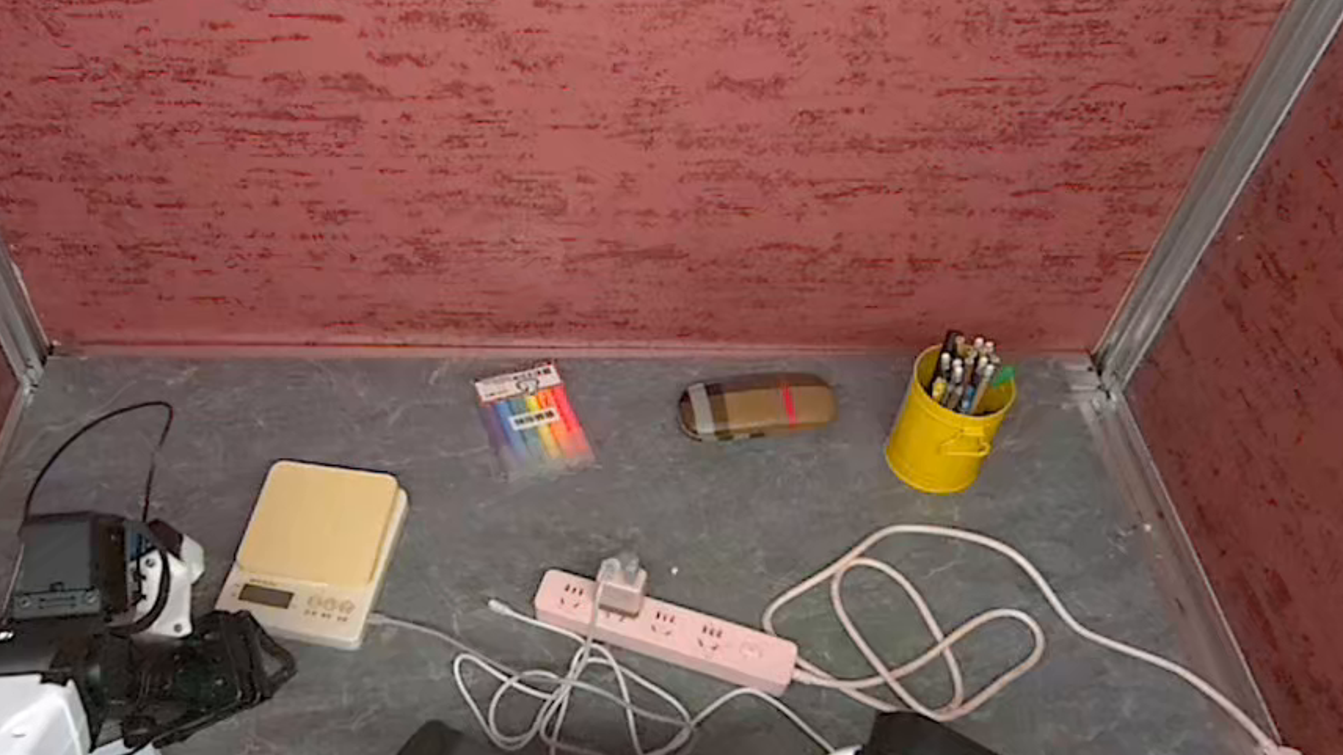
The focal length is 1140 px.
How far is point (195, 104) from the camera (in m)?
1.033
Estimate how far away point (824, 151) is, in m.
1.058
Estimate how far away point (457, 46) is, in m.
0.978
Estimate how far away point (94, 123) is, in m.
1.045
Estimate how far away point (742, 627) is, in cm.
99.9
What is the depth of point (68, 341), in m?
1.258
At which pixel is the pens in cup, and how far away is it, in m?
(965, 372), 0.992 m
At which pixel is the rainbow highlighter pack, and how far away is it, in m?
(535, 419), 1.151 m
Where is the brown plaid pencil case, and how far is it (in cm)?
(761, 401), 117.7 cm
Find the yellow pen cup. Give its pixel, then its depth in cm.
(935, 448), 107.1 cm
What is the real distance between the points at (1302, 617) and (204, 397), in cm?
105.5
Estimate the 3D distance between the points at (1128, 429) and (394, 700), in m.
0.851
